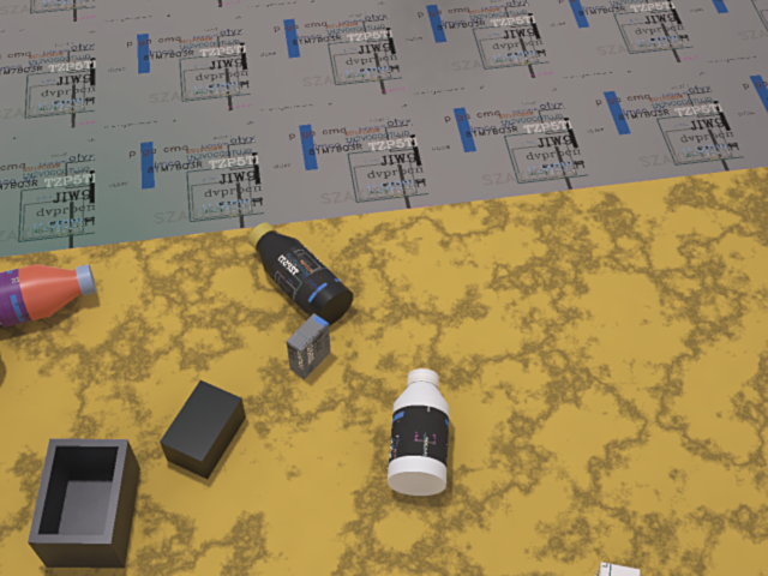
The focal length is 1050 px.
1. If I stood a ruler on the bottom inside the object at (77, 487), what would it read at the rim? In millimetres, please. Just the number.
53
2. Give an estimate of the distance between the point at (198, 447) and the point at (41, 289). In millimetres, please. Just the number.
240
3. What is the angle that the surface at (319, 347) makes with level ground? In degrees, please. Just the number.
90
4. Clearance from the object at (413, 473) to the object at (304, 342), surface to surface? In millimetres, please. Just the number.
87
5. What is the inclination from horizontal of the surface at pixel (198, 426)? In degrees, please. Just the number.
0
